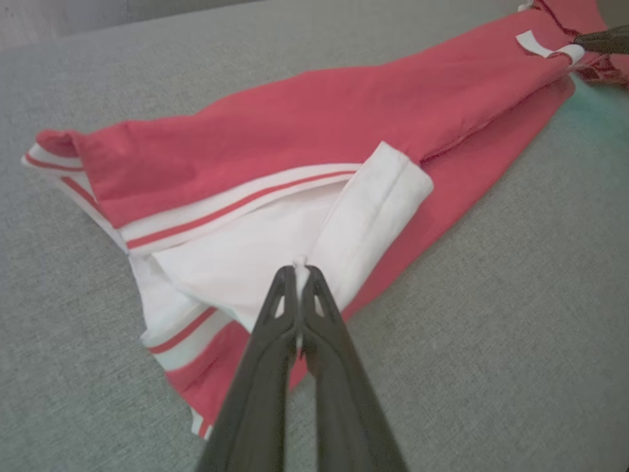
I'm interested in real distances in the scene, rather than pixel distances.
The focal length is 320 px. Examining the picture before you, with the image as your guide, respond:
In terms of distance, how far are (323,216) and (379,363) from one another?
0.260ft

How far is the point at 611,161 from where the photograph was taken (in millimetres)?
299

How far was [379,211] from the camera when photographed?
0.144 m

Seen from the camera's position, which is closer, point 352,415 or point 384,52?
point 352,415

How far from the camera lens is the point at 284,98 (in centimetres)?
19.3

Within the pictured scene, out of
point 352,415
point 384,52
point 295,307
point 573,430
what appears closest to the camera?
point 352,415

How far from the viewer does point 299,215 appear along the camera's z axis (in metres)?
0.157

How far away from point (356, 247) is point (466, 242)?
0.112m

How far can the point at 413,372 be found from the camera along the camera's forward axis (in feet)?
0.535

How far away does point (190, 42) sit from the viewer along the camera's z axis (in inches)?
9.82

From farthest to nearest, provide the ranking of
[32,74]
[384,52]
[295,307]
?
[384,52], [32,74], [295,307]

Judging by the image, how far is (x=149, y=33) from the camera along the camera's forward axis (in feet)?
0.820

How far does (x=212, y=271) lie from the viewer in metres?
0.130

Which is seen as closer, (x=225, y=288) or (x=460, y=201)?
(x=225, y=288)

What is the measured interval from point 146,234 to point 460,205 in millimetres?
183

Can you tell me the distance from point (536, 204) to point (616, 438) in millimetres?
156

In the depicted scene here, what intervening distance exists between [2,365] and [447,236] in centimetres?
23.6

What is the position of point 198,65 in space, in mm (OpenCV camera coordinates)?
(-85, -125, 233)

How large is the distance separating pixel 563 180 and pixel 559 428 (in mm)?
186

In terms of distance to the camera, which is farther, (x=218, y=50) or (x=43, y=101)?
(x=218, y=50)

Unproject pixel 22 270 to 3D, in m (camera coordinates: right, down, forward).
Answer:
(-0.137, 0.016, 0.138)

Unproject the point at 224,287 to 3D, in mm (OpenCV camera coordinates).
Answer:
(-36, 20, 124)

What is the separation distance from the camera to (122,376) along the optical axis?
0.129 meters
